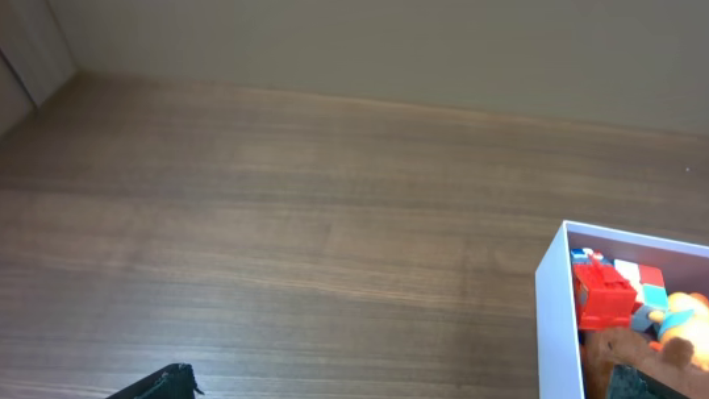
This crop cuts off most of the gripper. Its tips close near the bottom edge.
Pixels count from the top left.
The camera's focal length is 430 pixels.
How far forward is the red toy, measured from the fingertips along where the gripper points in cm? -> 24.3
The brown plush, left or right of the fingertips, and how much in cm? -> right 18.2
How far ahead along the tool axis is the brown plush from the TCP in cm? -> 21.5
